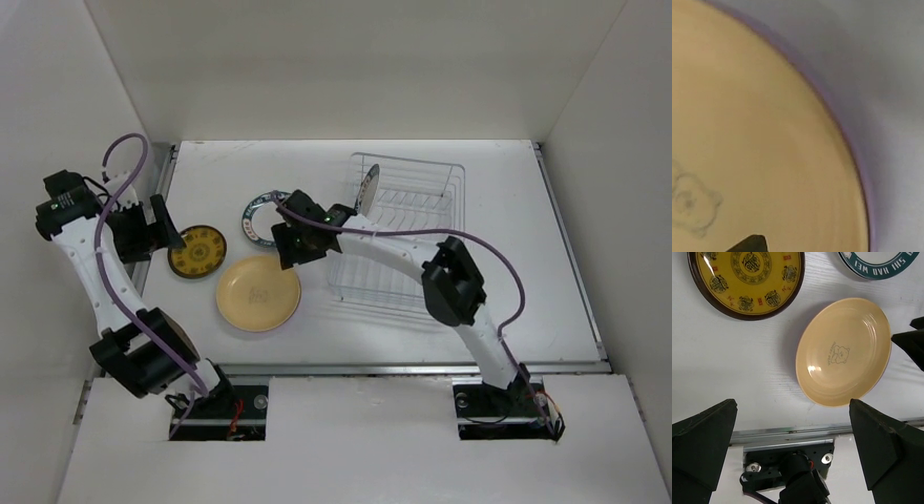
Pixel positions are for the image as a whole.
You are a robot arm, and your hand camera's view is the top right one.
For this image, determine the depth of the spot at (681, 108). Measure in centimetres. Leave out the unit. 22.6
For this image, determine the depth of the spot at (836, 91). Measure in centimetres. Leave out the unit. 19.8
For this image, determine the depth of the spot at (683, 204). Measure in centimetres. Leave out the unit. 24.2
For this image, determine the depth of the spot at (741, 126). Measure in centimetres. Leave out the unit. 21.5
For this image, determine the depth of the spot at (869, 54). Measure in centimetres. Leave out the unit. 18.9
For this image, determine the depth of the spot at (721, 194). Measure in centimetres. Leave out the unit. 23.1
